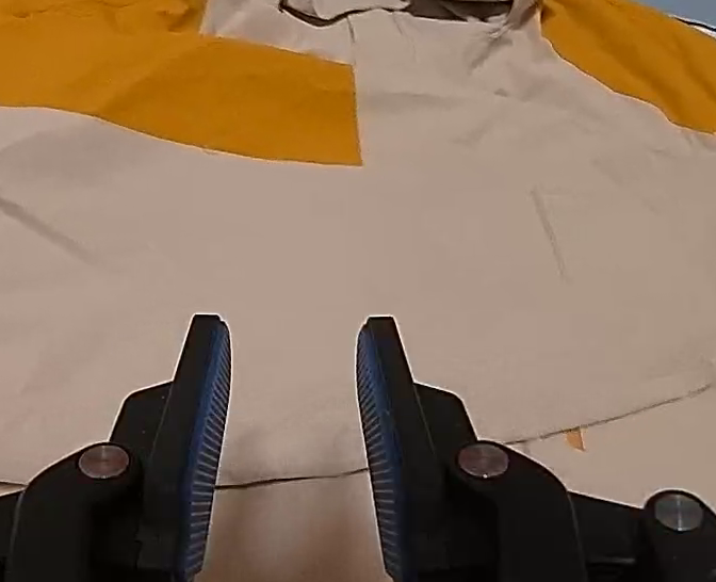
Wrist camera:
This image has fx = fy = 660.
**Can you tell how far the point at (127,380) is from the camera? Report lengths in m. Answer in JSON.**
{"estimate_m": 0.271}

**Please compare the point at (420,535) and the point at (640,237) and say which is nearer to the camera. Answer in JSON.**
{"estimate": "point at (420,535)"}

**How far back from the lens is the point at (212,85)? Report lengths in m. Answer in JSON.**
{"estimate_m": 0.316}

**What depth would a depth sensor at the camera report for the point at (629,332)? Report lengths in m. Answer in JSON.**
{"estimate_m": 0.325}

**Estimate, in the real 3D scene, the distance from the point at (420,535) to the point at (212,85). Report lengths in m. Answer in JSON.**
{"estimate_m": 0.285}

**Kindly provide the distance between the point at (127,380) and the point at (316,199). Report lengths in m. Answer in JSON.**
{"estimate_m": 0.126}

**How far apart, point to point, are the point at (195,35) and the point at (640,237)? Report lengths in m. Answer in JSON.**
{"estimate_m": 0.273}

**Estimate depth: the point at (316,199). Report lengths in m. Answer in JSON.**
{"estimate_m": 0.320}

